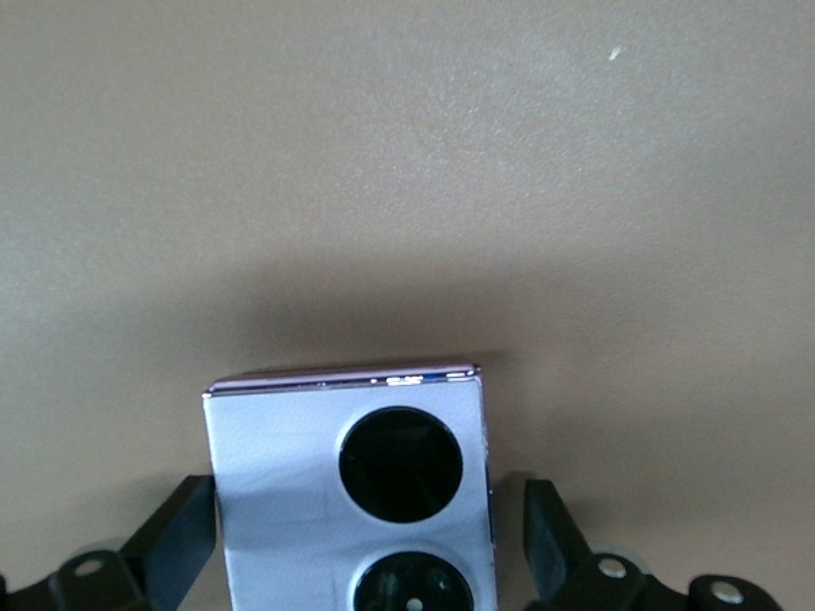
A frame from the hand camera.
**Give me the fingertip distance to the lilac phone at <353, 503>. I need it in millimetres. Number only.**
29

